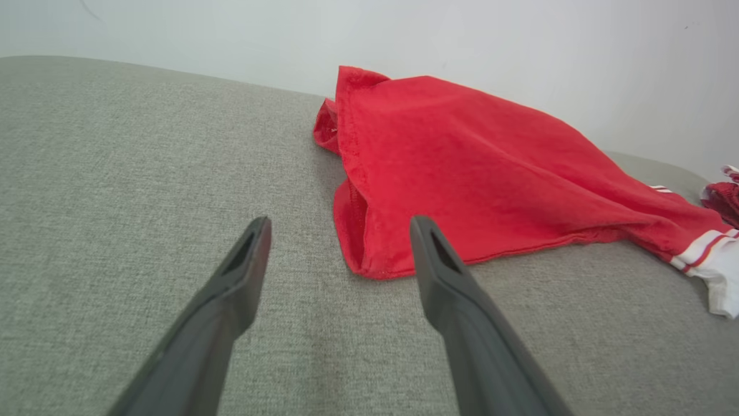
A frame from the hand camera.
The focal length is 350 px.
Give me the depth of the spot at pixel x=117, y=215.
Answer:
~6.8 inches
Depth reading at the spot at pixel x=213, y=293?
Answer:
~2.9 inches
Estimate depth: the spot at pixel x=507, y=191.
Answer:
~9.5 inches
